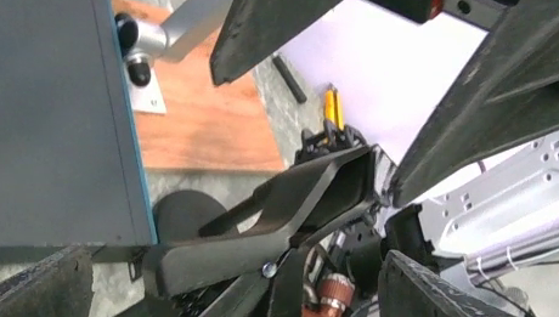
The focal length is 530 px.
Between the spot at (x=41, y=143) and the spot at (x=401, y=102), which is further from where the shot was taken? spot at (x=401, y=102)
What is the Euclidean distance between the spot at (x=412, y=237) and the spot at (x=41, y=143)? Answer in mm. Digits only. 409
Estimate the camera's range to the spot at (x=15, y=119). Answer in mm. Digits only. 392
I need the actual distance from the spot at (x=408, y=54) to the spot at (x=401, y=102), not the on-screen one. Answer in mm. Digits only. 83
